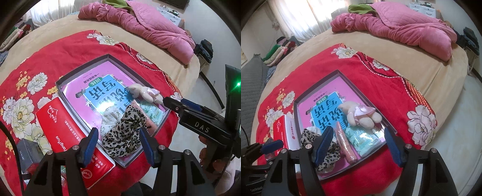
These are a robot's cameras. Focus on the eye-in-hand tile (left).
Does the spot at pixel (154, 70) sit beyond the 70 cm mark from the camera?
No.
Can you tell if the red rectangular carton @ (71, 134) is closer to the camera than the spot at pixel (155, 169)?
Yes.
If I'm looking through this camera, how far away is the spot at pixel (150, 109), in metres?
Approximately 0.234 m.
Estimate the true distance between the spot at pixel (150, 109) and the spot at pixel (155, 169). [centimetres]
Approximately 74.0 cm.
